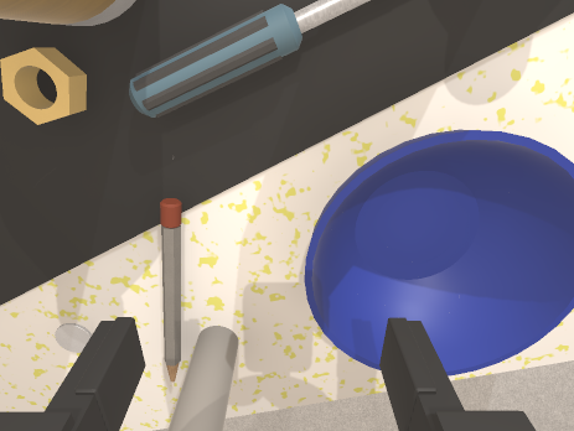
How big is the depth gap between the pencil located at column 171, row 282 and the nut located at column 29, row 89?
Close to 3.7 cm.
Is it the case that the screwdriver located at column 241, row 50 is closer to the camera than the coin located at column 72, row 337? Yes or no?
Yes
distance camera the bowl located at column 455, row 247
That's 18.2 cm.
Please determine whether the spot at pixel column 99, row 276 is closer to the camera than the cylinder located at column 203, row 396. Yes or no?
No
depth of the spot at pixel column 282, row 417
It's 143.5 cm away.
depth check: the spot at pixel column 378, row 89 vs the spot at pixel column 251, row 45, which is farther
The spot at pixel column 378, row 89 is more distant.
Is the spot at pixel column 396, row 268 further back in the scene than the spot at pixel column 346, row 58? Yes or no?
Yes
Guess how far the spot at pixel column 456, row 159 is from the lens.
The spot at pixel column 456, row 159 sits about 15.4 cm away.
